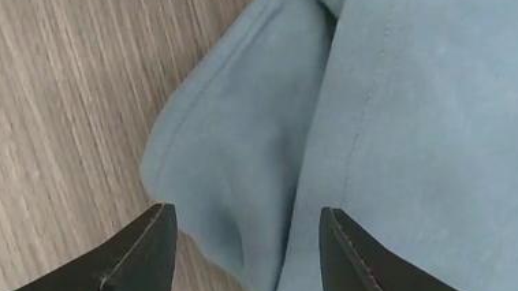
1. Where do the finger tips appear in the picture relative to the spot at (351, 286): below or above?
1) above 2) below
1
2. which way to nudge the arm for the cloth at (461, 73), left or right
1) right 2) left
1
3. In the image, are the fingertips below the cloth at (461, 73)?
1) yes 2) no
1
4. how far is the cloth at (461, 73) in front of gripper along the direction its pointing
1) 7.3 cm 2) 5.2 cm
1
